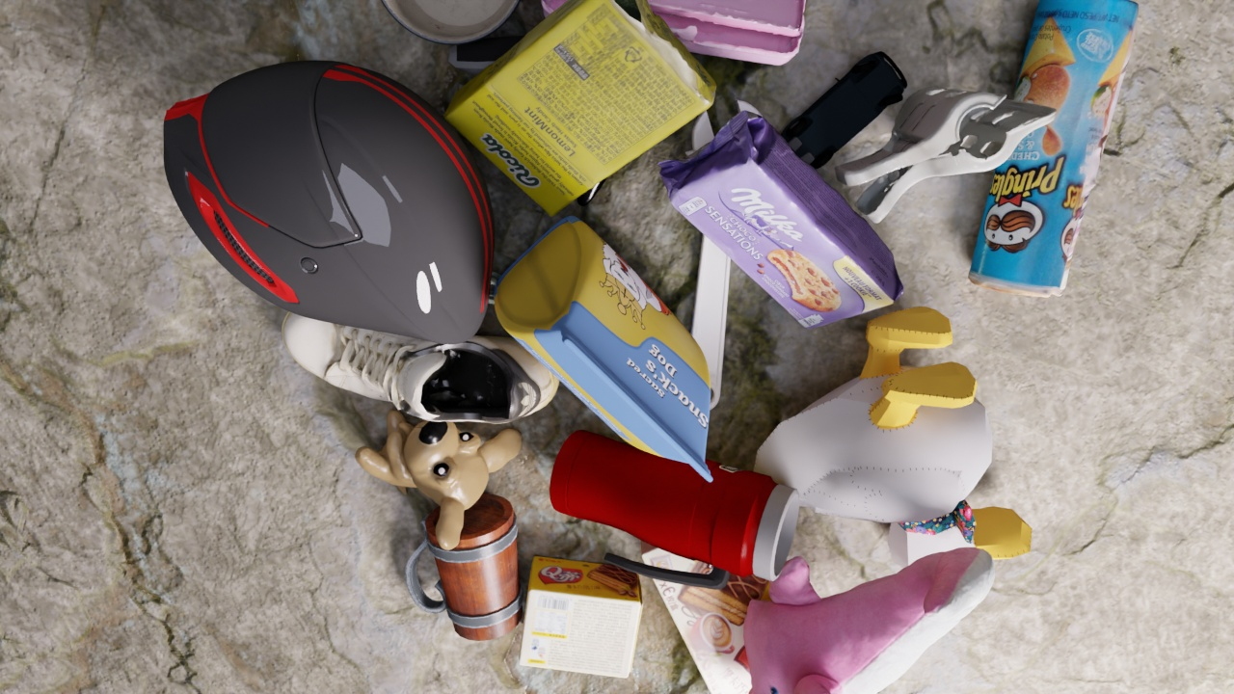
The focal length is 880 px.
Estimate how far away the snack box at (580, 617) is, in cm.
83.5
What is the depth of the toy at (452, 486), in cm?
77.7
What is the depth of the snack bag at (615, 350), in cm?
67.0
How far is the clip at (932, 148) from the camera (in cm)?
67.8
